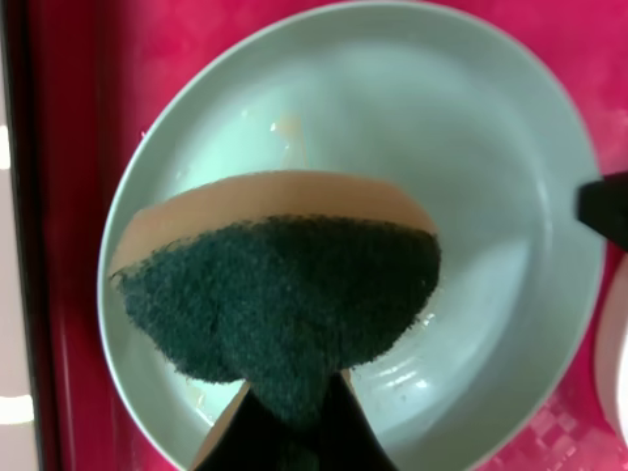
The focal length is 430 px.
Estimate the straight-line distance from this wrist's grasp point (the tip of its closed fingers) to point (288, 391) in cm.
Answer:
2.4

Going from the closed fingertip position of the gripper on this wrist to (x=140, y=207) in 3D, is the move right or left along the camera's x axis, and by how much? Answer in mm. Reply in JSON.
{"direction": "left", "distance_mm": 51}

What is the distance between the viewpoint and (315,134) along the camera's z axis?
14.8 centimetres

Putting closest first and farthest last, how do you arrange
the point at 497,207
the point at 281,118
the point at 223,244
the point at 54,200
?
1. the point at 223,244
2. the point at 54,200
3. the point at 281,118
4. the point at 497,207

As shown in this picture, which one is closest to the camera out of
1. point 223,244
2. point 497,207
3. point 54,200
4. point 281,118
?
point 223,244

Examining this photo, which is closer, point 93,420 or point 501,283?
point 93,420

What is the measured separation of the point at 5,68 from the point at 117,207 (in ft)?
0.154

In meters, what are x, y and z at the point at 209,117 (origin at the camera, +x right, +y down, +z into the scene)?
(-0.033, -0.038, 0.135)

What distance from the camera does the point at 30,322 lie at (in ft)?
0.419

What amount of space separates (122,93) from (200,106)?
2.4cm

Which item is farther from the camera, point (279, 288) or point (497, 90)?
point (497, 90)

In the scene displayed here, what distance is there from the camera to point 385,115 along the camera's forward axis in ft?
0.501

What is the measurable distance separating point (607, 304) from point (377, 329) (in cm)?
18.3

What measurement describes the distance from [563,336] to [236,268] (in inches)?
6.53

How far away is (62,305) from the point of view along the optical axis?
127 mm

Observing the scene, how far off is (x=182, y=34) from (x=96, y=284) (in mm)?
84

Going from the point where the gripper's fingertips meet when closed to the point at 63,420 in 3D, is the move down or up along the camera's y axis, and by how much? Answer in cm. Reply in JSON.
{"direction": "down", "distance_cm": 2.7}

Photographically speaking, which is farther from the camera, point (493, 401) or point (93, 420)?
point (493, 401)

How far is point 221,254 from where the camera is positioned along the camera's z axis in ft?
0.214

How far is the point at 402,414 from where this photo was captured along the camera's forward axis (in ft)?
0.598

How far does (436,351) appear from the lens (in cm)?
17.9

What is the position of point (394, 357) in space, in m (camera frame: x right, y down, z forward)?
(0.033, 0.050, 0.175)

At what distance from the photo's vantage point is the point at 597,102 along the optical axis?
178 mm

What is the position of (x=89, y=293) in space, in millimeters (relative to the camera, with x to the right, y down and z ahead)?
(-73, 19, 135)

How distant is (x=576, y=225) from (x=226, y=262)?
0.536 feet

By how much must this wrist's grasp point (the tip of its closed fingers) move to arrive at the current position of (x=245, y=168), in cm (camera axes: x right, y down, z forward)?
(-2.0, -5.7, 4.9)

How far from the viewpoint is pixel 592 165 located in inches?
6.49
